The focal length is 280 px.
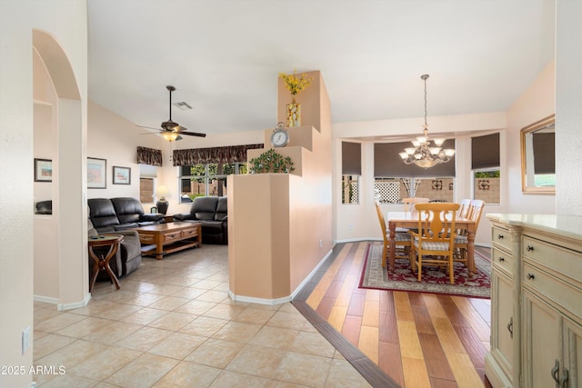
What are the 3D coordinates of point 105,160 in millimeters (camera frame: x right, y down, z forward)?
(-4331, -787, 6531)

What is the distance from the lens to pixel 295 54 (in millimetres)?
3838

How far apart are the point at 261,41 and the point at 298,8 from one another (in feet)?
2.42

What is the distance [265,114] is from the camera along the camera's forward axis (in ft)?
20.6

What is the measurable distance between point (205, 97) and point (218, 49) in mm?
1825

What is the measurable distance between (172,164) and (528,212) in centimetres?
817

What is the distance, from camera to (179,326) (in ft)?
7.93

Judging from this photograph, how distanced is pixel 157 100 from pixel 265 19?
12.1 ft

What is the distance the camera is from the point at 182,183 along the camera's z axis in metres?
8.12

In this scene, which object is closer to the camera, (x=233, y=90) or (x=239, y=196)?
(x=239, y=196)

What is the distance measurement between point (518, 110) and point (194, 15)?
208 inches

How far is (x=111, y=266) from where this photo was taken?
3545 millimetres

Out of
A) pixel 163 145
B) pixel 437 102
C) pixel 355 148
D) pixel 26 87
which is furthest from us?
pixel 163 145

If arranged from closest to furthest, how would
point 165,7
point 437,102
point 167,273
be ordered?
point 165,7 → point 167,273 → point 437,102

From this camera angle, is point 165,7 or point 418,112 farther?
point 418,112

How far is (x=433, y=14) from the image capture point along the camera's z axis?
10.1ft

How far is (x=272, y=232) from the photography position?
9.30ft

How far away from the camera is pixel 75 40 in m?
2.59

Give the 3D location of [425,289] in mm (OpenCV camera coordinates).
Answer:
(1565, 1114, 3256)

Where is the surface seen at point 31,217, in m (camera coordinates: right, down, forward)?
(-1.48, 0.13, 1.59)

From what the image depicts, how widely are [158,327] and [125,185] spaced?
5681 mm

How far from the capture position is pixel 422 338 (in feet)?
7.16

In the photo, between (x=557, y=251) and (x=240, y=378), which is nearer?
(x=557, y=251)
